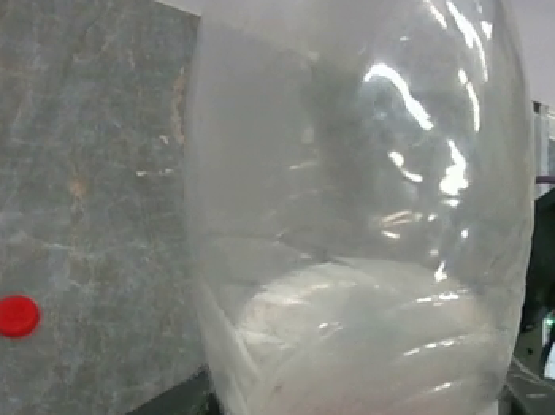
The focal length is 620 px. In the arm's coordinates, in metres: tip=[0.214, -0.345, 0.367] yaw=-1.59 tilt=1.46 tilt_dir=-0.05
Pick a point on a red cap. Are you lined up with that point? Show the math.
Red cap: at (15, 314)
Going straight down, the gripper lands at: (364, 339)
Gap right in the image ≈ -0.186 m
Gap up in the image ≈ 0.154 m
Image right, in the arm's axes = (cos(yaw), sin(yaw)) = (cos(-1.59), sin(-1.59)) = (-0.019, -1.000)
Image up, in the arm's axes = (-sin(yaw), cos(yaw)) = (1.000, -0.019)
Move = gap right × image right + gap up × image up = -0.186 × (-0.019, -1.000) + 0.154 × (1.000, -0.019) = (0.158, 0.183) m
Target = tip + move = (0.214, -0.345) + (0.158, 0.183) = (0.372, -0.162) m
Length of the move = √(0.158² + 0.183²) = 0.242 m
Lined up (within 0.02 m)? 0.242 ≥ 0.02, so no
